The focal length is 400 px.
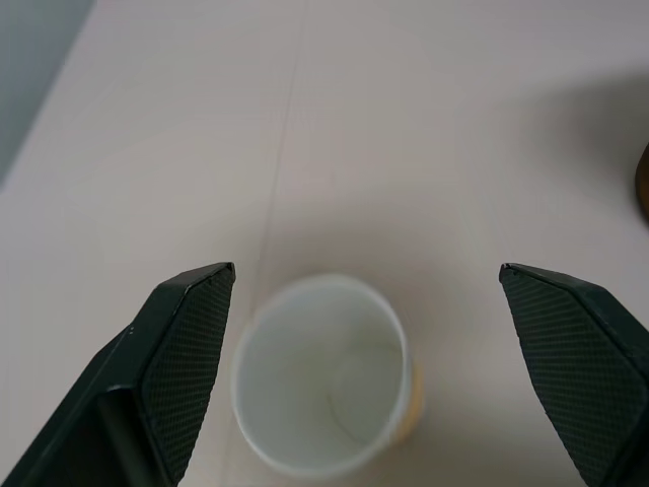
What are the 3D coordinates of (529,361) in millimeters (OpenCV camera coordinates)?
(47, 27, 91)

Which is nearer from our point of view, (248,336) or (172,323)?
(172,323)

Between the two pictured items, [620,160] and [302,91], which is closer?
[620,160]

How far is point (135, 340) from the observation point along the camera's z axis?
0.06 m

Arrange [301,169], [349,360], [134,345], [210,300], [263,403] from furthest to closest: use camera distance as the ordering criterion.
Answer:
[301,169], [349,360], [263,403], [210,300], [134,345]

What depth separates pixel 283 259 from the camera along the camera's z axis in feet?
0.94

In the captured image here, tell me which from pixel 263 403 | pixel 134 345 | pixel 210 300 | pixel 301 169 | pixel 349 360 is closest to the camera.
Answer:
pixel 134 345

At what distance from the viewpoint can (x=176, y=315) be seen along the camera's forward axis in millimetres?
69

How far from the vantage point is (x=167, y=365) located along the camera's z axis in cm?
6.5

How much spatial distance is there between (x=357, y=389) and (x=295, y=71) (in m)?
0.28

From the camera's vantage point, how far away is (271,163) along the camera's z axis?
329 mm

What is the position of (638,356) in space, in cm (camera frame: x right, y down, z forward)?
(4.8, 1.7, 6.0)

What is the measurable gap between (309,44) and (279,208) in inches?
6.87

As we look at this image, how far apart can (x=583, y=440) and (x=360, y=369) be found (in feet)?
0.50

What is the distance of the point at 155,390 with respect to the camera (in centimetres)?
6.1

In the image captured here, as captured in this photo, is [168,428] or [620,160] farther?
[620,160]

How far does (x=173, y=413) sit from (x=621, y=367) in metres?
0.07

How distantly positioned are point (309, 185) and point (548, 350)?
0.782 ft

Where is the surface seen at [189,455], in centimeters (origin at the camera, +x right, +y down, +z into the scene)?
(-2.5, 3.9, 7.4)

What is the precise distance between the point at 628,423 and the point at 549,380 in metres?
0.02

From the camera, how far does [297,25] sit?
1.282ft

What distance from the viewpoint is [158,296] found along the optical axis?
2.91 inches

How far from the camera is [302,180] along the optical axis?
30.9 centimetres
